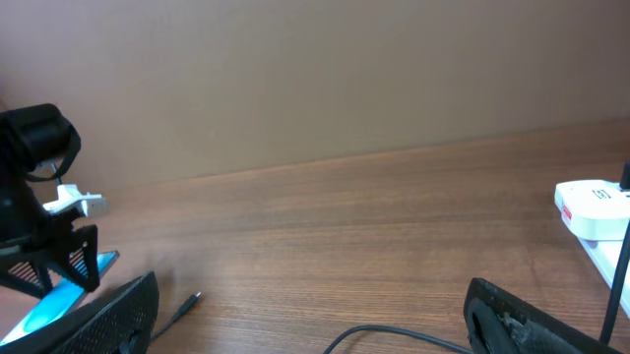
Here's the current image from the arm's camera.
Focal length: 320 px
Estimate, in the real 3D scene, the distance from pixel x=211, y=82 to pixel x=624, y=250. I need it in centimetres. The distance is about 64.2 centimetres.
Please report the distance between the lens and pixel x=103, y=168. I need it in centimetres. Approximately 84.4 centimetres.
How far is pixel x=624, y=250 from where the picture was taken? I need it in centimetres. Close to 23.9 centimetres.
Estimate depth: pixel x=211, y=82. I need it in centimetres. 64.0 centimetres or so.
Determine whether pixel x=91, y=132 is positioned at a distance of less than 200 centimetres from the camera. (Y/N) Y
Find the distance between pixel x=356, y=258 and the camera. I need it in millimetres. Looks like 374 millimetres.
